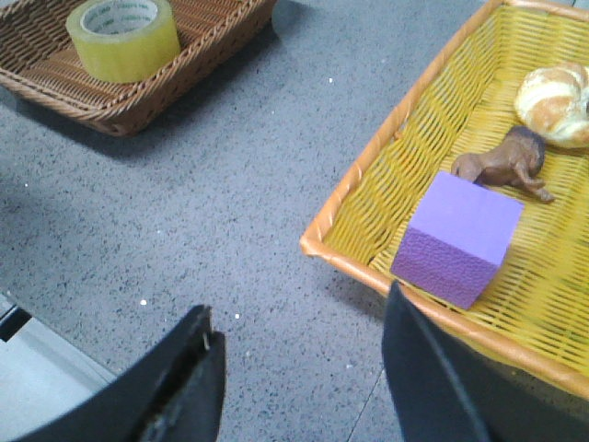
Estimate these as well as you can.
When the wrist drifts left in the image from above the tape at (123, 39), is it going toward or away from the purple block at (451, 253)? away from
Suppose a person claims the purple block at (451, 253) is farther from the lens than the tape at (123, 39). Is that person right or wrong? wrong
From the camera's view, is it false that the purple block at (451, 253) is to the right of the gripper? no
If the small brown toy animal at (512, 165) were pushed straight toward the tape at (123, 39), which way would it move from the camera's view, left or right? left
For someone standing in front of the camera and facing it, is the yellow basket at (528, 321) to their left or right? left
